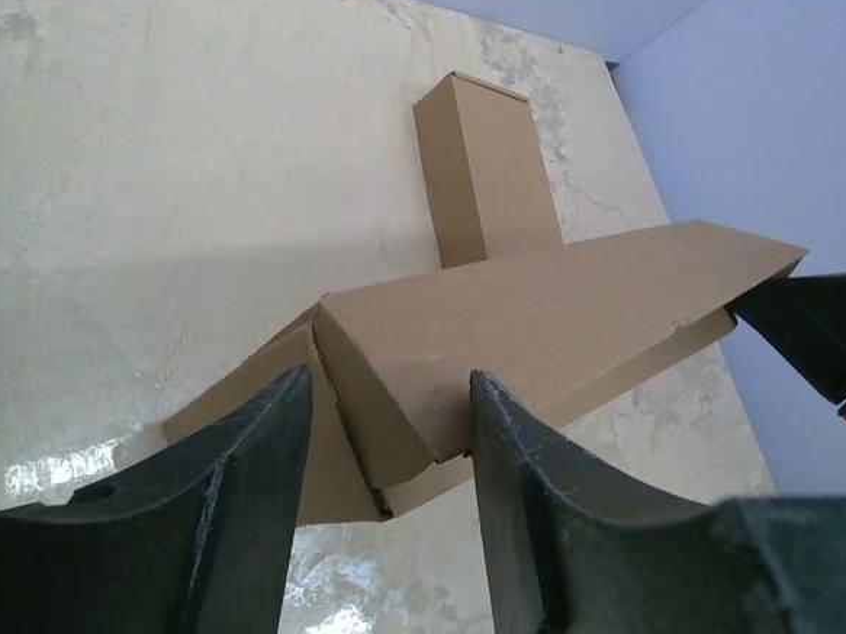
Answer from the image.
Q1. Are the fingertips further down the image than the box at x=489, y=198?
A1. yes

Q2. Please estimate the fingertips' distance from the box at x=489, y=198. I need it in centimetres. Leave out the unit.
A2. 30.8

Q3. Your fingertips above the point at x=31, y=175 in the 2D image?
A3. no

